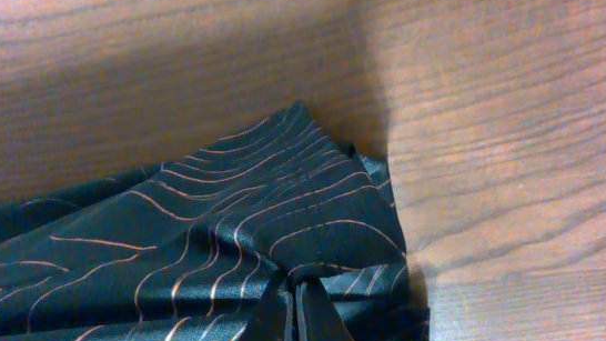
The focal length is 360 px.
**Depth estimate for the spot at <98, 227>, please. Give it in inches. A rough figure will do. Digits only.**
9

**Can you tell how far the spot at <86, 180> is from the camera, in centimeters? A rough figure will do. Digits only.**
24

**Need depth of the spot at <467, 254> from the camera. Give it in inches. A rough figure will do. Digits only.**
9

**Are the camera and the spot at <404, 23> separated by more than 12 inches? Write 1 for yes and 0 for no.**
0

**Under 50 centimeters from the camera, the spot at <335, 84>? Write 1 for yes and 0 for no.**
1

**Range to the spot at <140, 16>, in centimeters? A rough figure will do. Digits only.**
21

